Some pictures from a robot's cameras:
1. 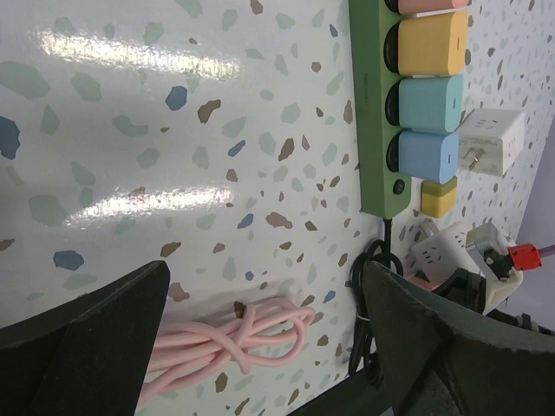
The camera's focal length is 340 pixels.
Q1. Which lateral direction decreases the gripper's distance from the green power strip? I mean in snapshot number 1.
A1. right

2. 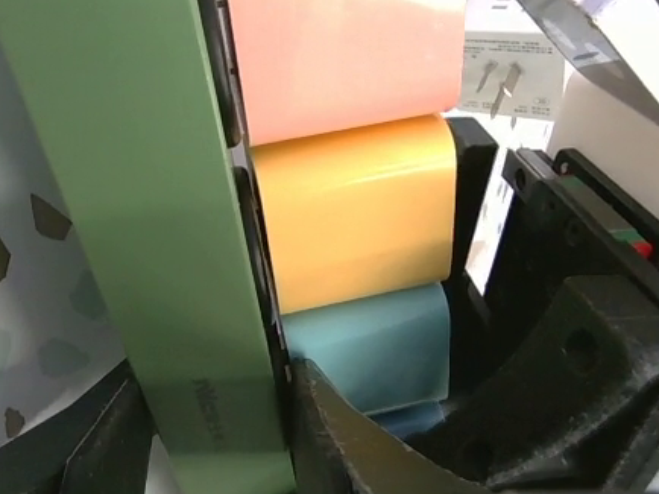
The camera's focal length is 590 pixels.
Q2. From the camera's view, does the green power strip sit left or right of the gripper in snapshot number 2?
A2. left

